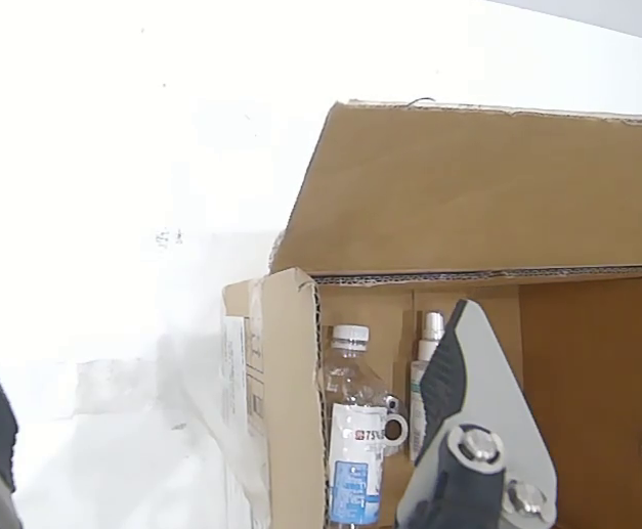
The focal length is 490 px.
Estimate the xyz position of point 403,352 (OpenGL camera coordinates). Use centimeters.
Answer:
(7.7, -8.4, -49.2)

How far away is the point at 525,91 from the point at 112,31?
0.43m

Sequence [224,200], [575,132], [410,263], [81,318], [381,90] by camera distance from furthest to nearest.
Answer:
[381,90] → [224,200] → [81,318] → [410,263] → [575,132]

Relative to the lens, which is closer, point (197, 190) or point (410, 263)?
point (410, 263)

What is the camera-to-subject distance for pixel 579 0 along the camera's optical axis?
1435mm

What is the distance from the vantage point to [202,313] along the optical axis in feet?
1.41

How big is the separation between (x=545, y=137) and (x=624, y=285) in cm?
24.9

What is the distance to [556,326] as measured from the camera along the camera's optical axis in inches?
19.51

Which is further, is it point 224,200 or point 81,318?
point 224,200

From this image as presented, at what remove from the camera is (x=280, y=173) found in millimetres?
465

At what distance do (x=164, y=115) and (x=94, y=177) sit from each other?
0.281ft

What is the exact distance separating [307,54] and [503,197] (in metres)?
0.29

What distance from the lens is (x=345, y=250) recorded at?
285mm

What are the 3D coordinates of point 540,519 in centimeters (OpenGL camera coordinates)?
(3.6, -4.2, -8.7)

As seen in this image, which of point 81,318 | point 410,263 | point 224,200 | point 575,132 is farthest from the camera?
point 224,200

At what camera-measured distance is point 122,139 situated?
41.2cm

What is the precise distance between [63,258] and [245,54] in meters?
0.25

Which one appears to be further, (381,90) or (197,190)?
(381,90)

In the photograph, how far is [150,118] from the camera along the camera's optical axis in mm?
423

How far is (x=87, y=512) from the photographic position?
0.38m

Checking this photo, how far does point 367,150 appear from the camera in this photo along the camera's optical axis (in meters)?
0.22

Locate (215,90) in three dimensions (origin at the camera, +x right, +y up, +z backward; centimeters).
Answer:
(-9.6, 16.2, -44.7)

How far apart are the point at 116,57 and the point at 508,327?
457mm
